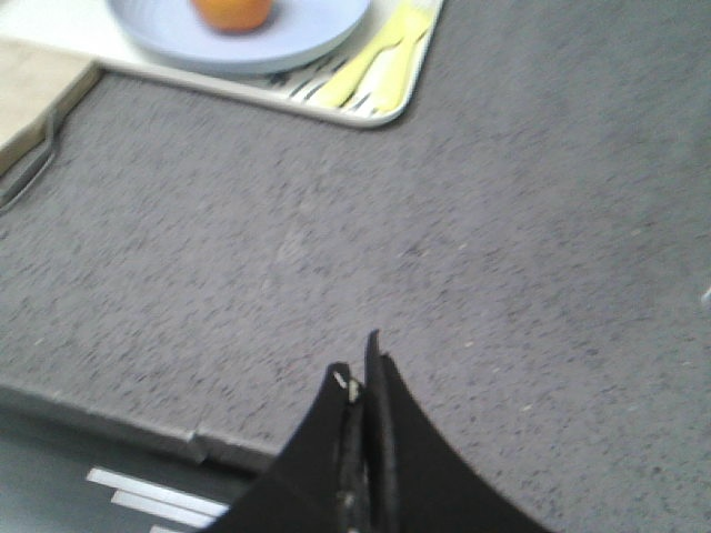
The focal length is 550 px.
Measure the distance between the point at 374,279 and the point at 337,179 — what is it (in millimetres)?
88

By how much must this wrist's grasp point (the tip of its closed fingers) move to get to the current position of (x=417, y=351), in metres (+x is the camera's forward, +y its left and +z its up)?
(0.194, -0.034, -0.024)

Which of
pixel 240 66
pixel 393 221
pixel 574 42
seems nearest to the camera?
pixel 393 221

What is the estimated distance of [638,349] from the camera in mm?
320

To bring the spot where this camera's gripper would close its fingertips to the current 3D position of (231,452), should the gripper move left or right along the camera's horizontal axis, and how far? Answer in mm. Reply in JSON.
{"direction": "left", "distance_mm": 65}

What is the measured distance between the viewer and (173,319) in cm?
31.4

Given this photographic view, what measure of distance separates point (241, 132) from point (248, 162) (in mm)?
33

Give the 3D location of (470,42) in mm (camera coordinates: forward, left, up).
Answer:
(502, -108, 193)

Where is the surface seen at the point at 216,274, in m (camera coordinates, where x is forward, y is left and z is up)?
(0.334, 0.083, -0.013)

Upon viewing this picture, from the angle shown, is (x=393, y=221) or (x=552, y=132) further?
(x=552, y=132)

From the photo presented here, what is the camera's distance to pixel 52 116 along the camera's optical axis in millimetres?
394

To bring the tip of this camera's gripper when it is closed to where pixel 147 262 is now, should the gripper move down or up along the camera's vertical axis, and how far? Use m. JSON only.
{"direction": "up", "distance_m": 0.026}

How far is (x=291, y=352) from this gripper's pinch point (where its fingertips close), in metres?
0.195

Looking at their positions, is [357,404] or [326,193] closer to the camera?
[357,404]

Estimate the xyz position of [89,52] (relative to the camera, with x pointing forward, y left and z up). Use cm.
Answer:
(43.3, 20.6, 15.8)

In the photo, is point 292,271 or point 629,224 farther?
point 629,224

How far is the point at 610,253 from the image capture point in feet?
1.189

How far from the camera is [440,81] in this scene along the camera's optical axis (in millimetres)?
466

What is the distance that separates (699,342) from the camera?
325 mm

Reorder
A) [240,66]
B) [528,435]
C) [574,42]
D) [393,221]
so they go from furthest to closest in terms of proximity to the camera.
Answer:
1. [574,42]
2. [240,66]
3. [393,221]
4. [528,435]

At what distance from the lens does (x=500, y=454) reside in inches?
10.95

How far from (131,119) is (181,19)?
0.131m

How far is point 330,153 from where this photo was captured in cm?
40.4

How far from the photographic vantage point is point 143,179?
0.378m

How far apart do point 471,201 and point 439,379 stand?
13.9 centimetres

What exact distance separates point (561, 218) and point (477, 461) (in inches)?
7.26

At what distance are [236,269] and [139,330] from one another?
0.065 meters
